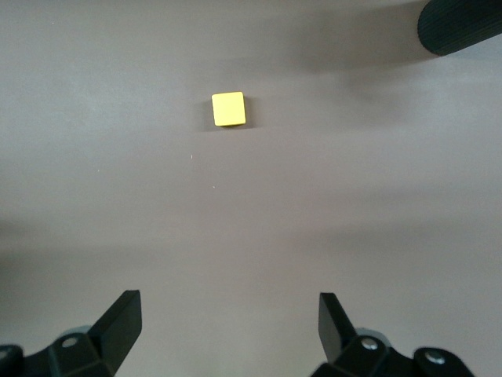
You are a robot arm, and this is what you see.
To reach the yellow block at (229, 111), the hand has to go left.
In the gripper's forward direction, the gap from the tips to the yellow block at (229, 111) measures 34.4 centimetres.
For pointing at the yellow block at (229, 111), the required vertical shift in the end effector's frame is up.
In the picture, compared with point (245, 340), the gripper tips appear higher.
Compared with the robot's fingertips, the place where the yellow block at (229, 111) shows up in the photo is higher.
